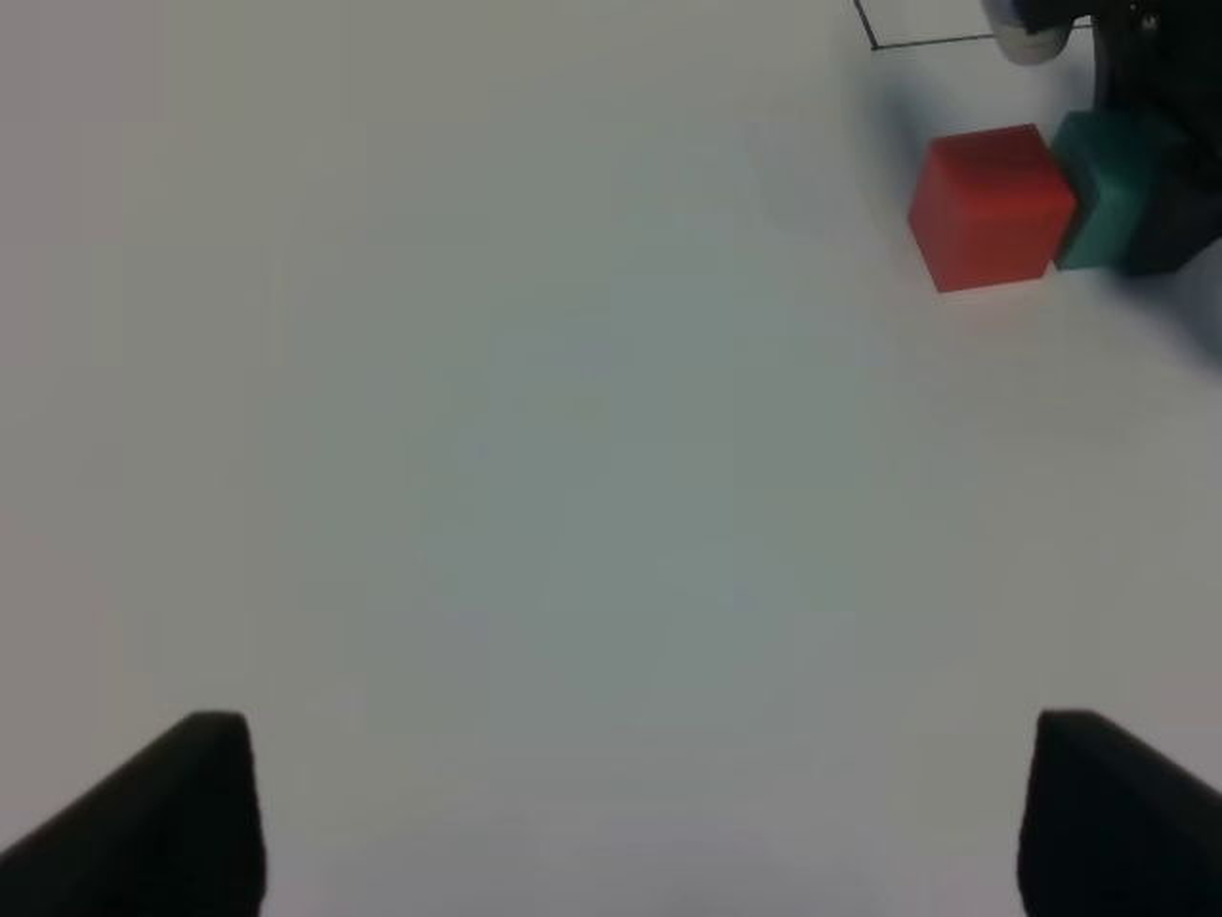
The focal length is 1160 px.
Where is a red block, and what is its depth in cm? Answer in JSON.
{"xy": [995, 205], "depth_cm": 39.0}
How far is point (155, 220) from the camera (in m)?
0.440
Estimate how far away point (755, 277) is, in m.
0.420
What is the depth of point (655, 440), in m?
0.382
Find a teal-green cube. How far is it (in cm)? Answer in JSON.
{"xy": [1104, 151], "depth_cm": 38.9}
